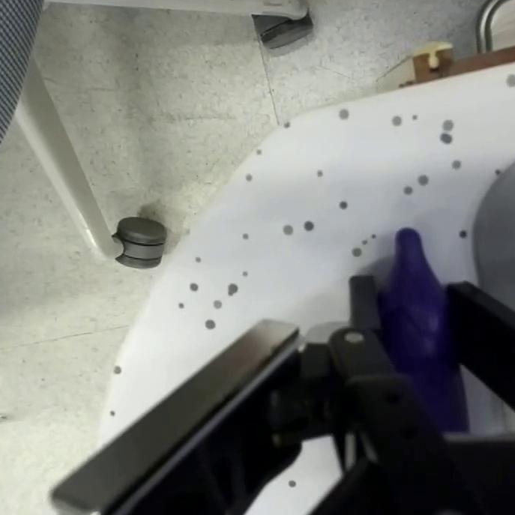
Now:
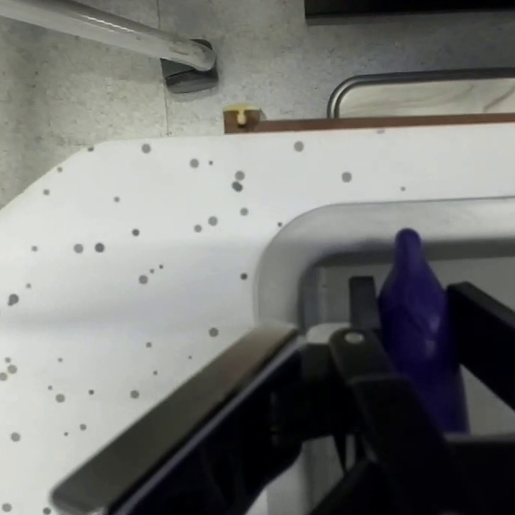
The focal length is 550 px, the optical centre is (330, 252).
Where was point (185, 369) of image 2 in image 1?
hidden
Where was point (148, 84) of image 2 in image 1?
[244, 44]
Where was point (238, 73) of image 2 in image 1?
[331, 14]
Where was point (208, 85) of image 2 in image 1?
[303, 34]
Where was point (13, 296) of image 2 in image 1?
[232, 285]
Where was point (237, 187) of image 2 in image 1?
[446, 138]
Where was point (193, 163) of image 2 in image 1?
[396, 120]
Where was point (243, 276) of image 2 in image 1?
[462, 234]
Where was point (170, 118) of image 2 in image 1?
[270, 75]
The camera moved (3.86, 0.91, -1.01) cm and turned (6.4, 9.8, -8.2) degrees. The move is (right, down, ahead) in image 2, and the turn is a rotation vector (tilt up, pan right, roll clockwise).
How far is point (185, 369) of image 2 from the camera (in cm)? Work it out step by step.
Same point in image 1: hidden, so can't triangulate
Depth by eye ≈ 18.5 cm
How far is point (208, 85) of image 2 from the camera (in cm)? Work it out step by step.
Same point in image 1: (303, 34)
Lens distortion: small
Without the rotation = (303, 34) rotated by (-6.4, -9.8, 8.2) degrees = (237, 91)
Shift in x = 237 - 208 = 29 px
Pixels from centre = 237 - 330 = -93 px
Depth = (focal length · move right - pixels from centre · move ahead) / shift = (550 · 3.86 - (-93) · (-1.01)) / 29 = (2123 - 93.93) / 29 = 2029.07 / 29 = 70.0 cm
